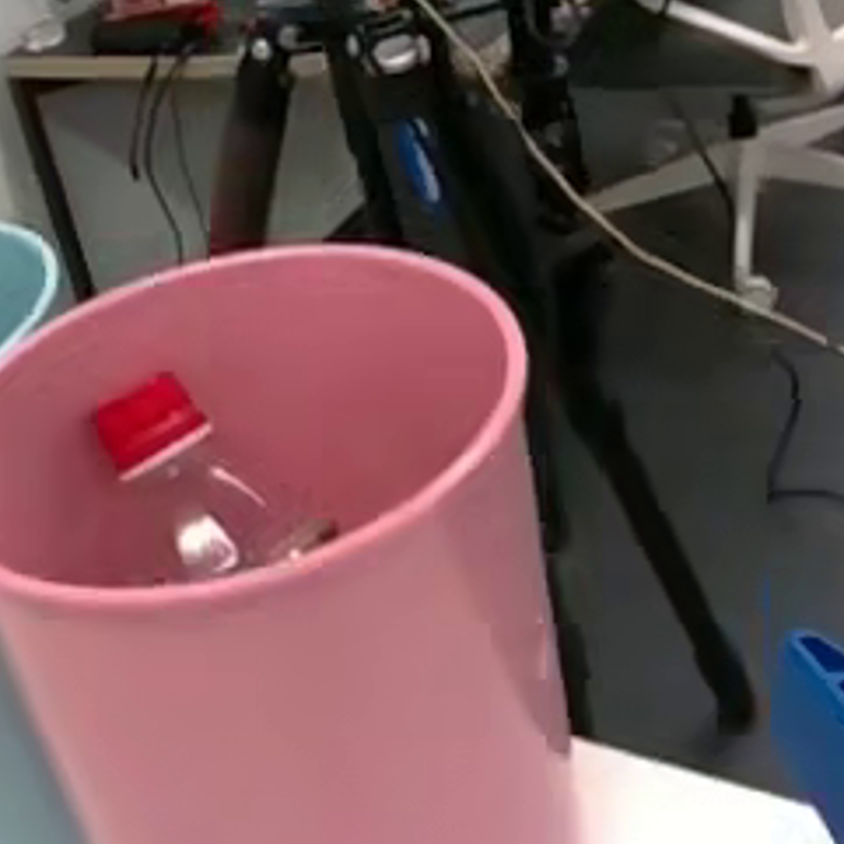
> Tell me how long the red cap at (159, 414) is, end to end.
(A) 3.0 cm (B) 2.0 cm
A
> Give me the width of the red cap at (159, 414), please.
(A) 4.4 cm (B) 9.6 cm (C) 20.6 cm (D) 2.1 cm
D
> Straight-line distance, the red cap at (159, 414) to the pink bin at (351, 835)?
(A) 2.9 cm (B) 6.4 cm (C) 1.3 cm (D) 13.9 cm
D
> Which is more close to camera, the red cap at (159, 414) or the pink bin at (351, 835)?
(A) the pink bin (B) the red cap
A
